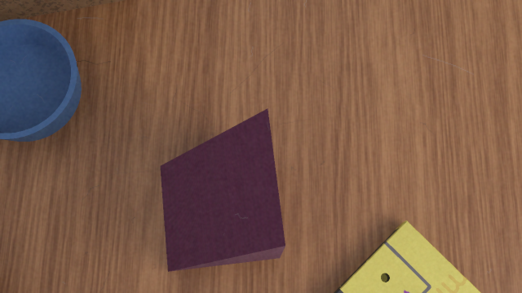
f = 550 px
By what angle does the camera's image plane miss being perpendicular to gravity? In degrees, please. 15
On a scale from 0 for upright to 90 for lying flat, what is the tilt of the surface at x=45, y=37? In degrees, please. 12
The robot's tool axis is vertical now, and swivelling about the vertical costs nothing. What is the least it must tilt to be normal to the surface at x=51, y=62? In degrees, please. 0
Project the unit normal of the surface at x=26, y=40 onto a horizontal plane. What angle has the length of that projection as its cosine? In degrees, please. 13
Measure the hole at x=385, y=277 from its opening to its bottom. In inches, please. 0.2
